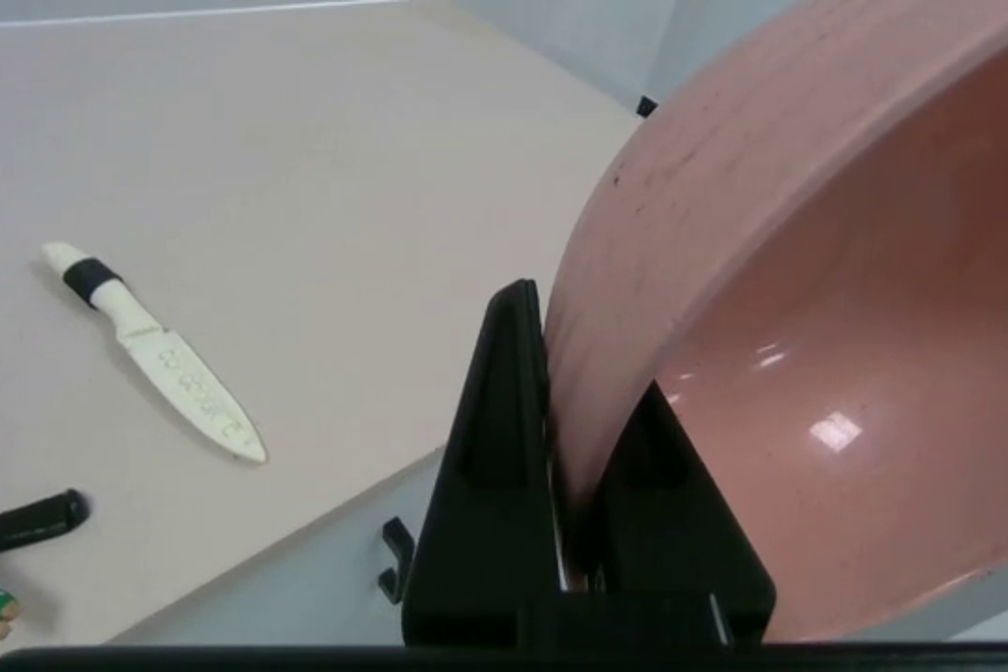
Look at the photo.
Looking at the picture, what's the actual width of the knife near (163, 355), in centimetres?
about 2.4 cm
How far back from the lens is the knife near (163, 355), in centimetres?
about 32.1 cm
